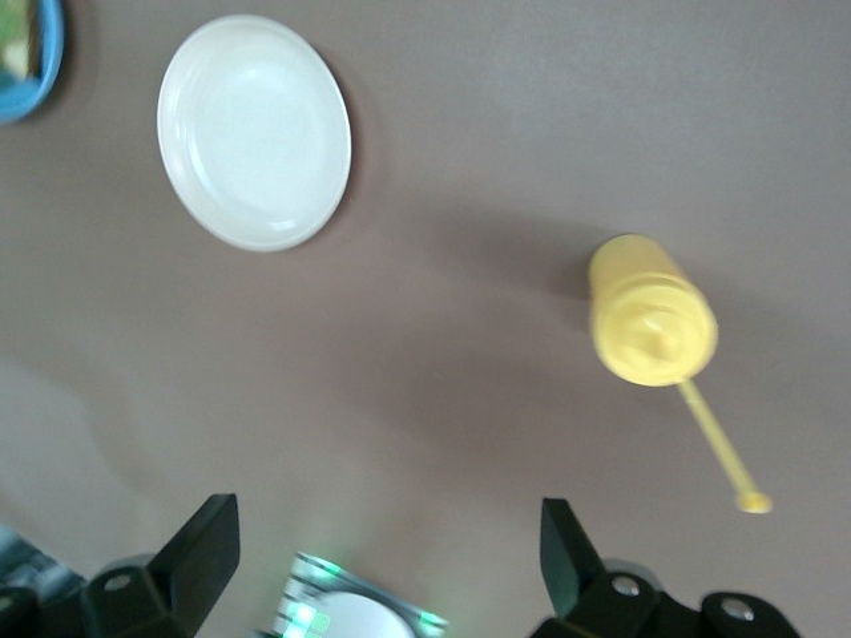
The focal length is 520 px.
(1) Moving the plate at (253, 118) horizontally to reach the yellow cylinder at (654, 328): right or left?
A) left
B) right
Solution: B) right
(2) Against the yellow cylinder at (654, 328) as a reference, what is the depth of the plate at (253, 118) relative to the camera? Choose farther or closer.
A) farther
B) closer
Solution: A) farther
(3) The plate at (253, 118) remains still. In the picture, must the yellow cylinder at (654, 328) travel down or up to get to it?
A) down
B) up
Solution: B) up
